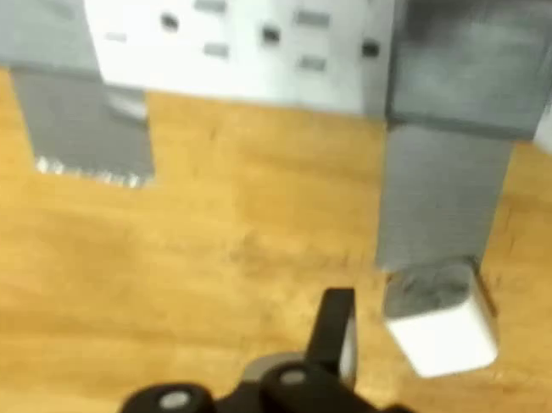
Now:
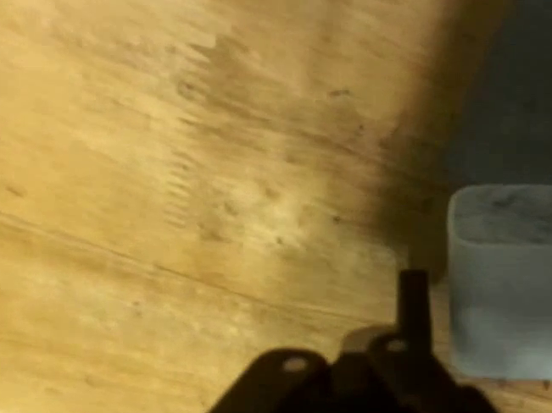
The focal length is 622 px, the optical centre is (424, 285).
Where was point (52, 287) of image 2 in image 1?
[190, 357]
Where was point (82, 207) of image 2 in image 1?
[197, 318]
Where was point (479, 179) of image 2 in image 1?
[397, 270]
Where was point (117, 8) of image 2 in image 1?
[192, 234]
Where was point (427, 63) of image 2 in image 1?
[349, 227]
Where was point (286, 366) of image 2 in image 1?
on the gripper
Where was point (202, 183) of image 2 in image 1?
[255, 296]
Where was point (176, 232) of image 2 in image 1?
[248, 320]
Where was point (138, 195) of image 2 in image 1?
[224, 307]
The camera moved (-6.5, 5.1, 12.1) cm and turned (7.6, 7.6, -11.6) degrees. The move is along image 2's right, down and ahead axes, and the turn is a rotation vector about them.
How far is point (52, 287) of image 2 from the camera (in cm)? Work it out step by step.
Same point in image 1: (190, 357)
Lens distortion: small
Corrected for the turn = (190, 357) rotated by (-7.6, -7.6, 11.6) degrees = (65, 387)
Shift in y = 387 − 287 = 100 px
Pixels from centre = 387 − 285 = 102 px
Depth = (focal length × move down − pixels from centre × move ahead) / shift = (622 × 5.1 − 102 × 12.1) / 100 = (3172.2 − 1234.2) / 100 = 1938 / 100 = 19.4 cm
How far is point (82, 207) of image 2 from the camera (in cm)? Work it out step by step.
Same point in image 1: (197, 318)
Lens distortion: small
Corrected for the turn = (197, 318) rotated by (-7.6, -7.6, 11.6) degrees = (84, 347)
Shift in y = 347 − 207 = 140 px
Pixels from centre = 347 − 285 = 62 px
Depth = (focal length × move down − pixels from centre × move ahead) / shift = (622 × 5.1 − 62 × 12.1) / 140 = (3172.2 − 750.2) / 140 = 2422 / 140 = 17.3 cm
